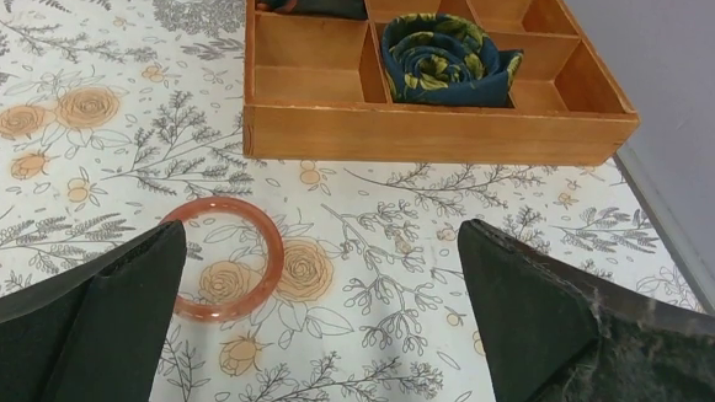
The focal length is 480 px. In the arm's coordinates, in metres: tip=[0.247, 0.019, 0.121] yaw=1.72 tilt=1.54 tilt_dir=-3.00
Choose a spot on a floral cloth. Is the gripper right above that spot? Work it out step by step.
Floral cloth: at (442, 60)
Going straight down, the gripper lands at: (296, 353)
Error right in the picture ~ 0.091 m
Error up in the picture ~ 0.191 m
Picture right, in the arm's axes = (cos(yaw), sin(yaw)) = (cos(1.72), sin(1.72)) = (-0.149, 0.989)
Picture up, in the arm's axes = (-sin(yaw), cos(yaw)) = (-0.989, -0.149)
Move = error right * picture right + error up * picture up = 0.091 * (-0.149, 0.989) + 0.191 * (-0.989, -0.149) = (-0.202, 0.062) m
New position = tip + move = (0.247, 0.019) + (-0.202, 0.062) = (0.045, 0.081) m
Length of the move = sqrt((-0.202)**2 + 0.062**2) = 0.211 m
Lined up (within 0.02 m)? 0.211 >= 0.02, so no
